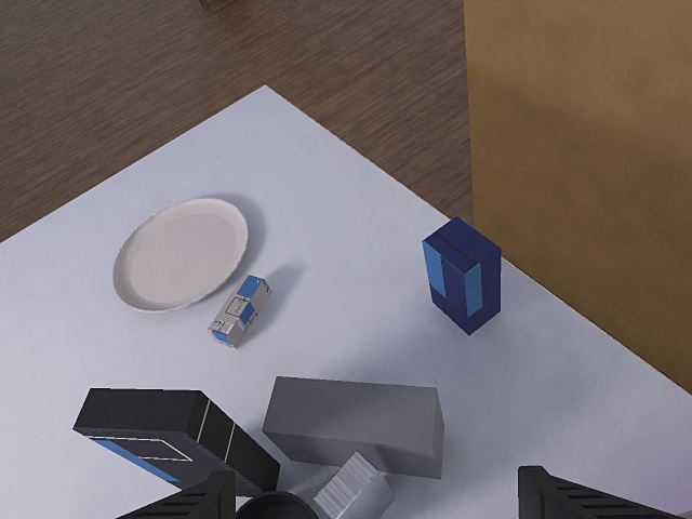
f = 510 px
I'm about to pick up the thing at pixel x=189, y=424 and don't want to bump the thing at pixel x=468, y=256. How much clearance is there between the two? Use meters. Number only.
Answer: 0.15
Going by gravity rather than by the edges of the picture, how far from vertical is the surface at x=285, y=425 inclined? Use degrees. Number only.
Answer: 90
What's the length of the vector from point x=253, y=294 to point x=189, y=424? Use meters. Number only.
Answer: 0.18
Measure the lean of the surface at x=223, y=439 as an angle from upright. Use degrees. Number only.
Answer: 0
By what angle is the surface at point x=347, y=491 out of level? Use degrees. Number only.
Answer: 0
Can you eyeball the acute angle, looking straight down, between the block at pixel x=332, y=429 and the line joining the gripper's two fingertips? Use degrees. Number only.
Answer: 11
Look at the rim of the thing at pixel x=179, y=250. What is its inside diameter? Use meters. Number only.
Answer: 0.13
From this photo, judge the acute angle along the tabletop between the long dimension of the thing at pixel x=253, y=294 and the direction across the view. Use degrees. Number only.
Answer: 64
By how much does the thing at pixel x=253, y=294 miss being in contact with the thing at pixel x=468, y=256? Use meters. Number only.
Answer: 0.13
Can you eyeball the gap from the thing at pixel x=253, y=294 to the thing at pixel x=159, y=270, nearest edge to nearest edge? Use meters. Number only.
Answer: 0.02
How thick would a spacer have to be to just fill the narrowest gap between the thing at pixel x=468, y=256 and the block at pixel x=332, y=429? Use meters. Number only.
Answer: 0.07
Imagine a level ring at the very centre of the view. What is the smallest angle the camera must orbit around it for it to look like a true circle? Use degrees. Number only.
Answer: 40
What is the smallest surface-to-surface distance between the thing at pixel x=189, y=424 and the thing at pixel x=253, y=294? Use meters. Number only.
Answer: 0.08
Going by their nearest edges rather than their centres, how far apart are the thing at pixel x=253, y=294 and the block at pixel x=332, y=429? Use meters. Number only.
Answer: 0.08
